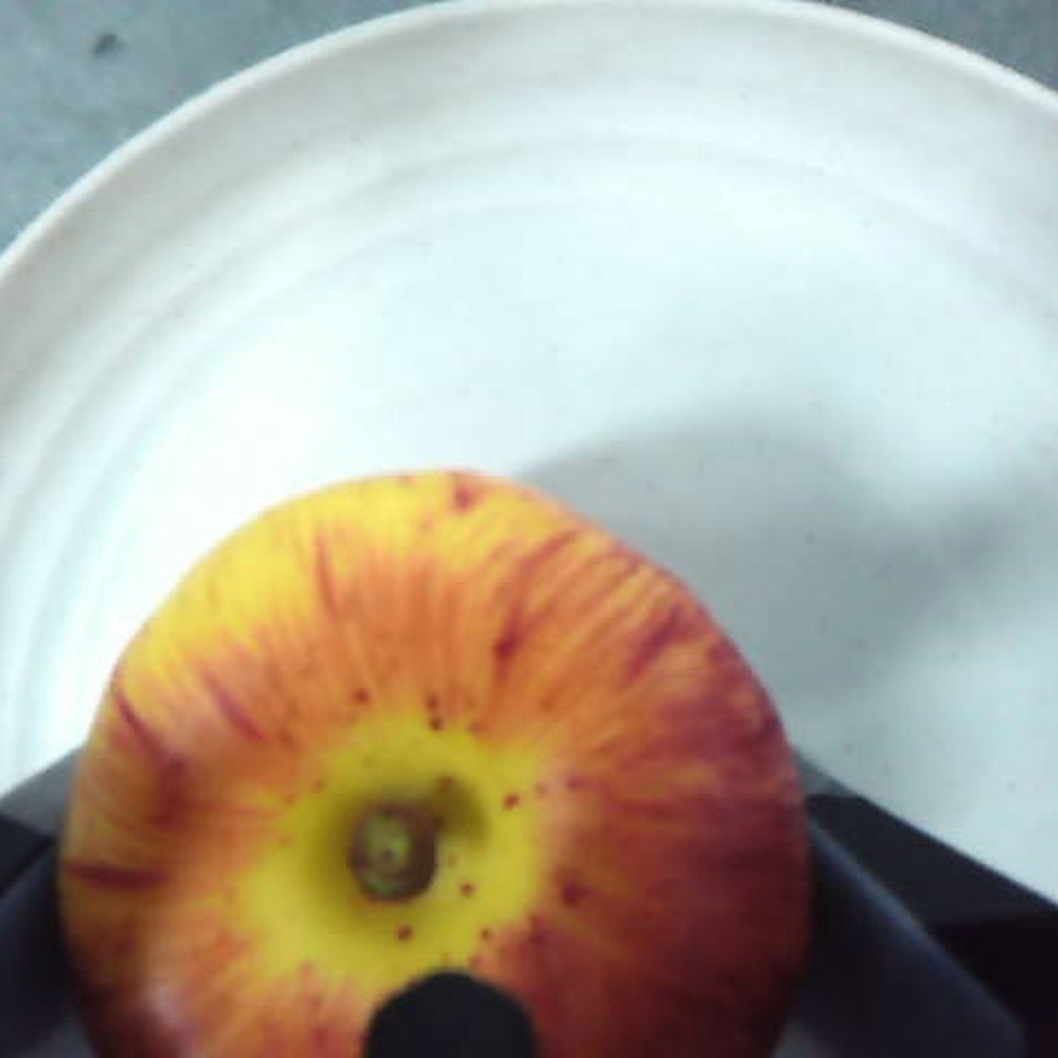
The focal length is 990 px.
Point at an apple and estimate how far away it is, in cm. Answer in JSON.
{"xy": [424, 732], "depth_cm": 8.1}
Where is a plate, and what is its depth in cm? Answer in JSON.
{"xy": [752, 276], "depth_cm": 14.5}
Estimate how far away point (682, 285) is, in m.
0.147
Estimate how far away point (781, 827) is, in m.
0.083
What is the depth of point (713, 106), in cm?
13.9
